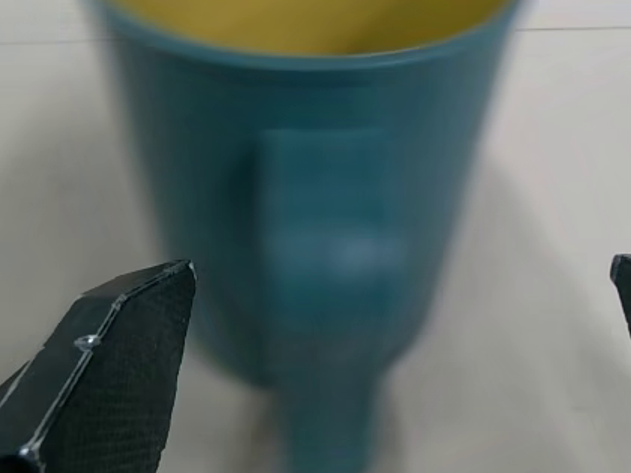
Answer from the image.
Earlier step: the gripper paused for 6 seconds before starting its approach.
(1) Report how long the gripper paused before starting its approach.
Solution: 6 seconds
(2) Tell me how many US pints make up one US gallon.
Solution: One US gallon is 8 US pints.
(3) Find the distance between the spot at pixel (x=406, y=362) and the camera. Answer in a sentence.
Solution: That's 137 mm.
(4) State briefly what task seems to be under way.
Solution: Reaching to grasp a mug
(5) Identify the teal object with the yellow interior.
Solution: It is a mug.
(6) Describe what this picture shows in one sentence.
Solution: A blurry teal mug with a yellow inside stands on a pale surface, its handle facing the camera between two dark gripper fingers.
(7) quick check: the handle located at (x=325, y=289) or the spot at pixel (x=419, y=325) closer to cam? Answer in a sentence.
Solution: Pretty sure it's the handle located at (x=325, y=289).
